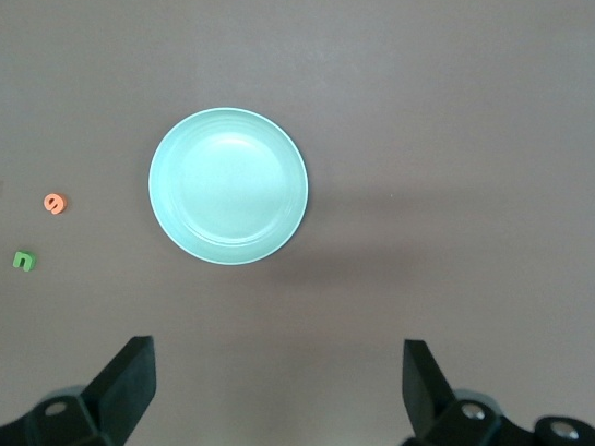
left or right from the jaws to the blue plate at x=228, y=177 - Left
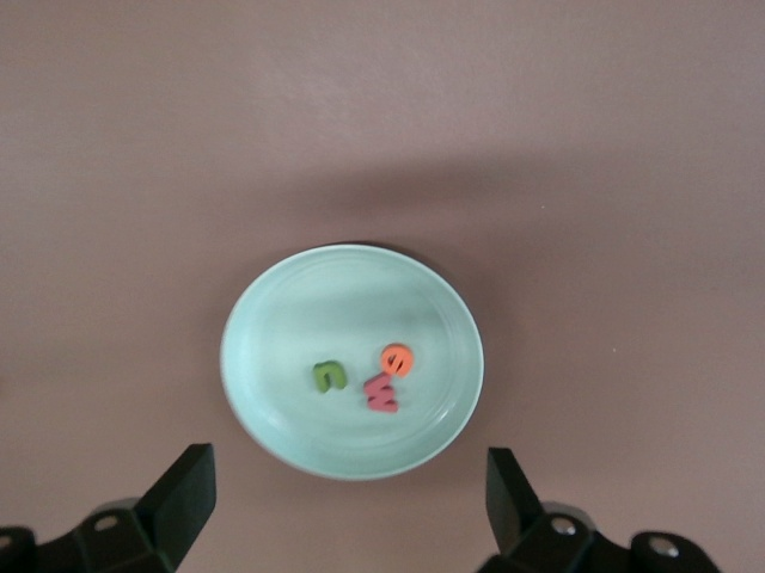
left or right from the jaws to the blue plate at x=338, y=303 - Left
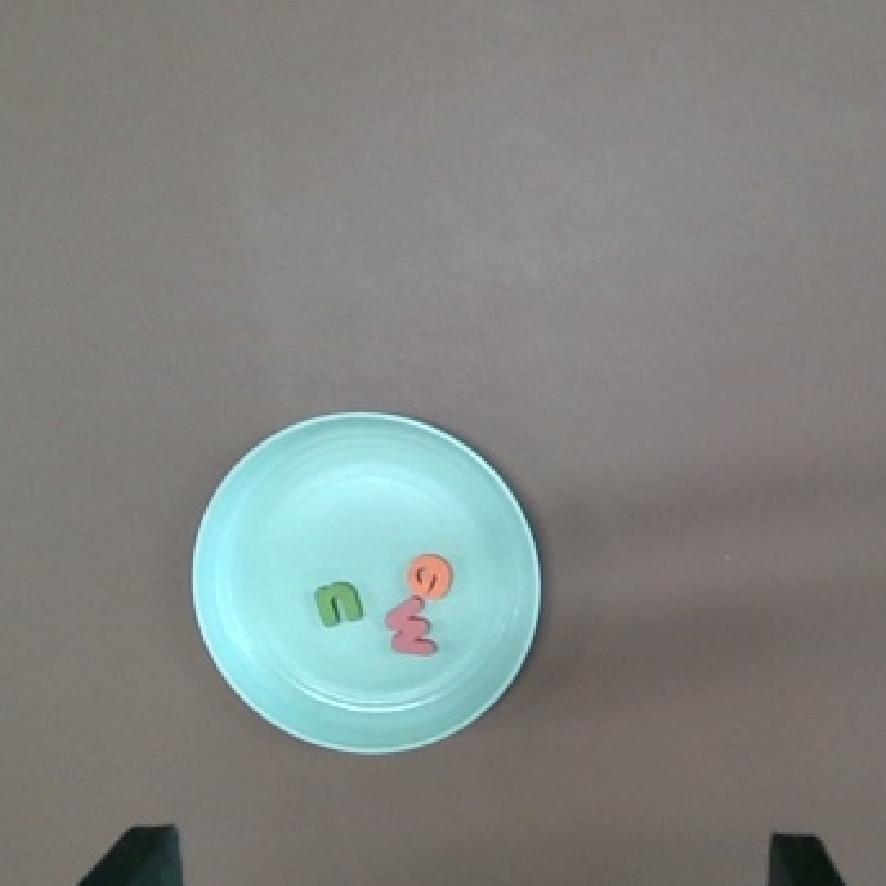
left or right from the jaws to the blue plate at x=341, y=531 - Left
